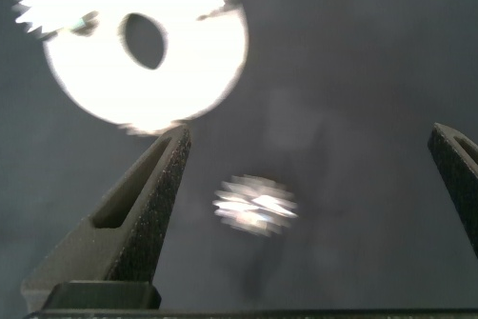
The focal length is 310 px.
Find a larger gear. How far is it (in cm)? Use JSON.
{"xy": [201, 67], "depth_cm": 24.6}
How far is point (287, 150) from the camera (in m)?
0.273
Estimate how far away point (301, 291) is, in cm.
30.6
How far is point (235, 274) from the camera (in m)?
0.294
